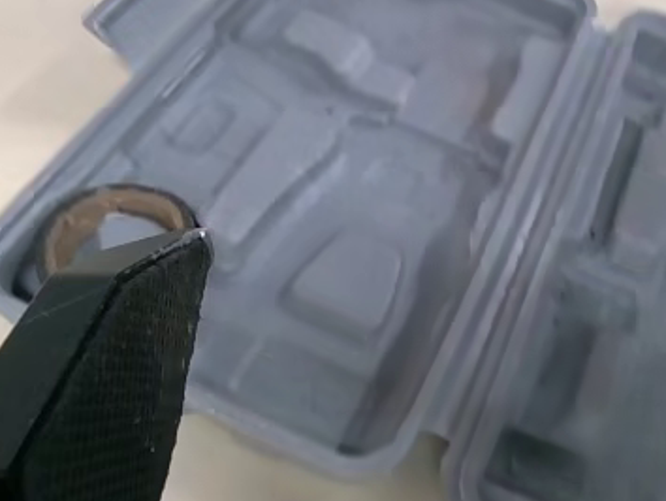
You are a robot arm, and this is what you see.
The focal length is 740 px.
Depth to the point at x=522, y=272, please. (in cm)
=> 20.5
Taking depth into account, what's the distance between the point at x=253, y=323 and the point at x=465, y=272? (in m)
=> 0.060
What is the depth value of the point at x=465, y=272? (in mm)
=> 206
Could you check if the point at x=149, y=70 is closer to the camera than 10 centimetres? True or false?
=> false
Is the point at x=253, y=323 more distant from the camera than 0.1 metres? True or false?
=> true
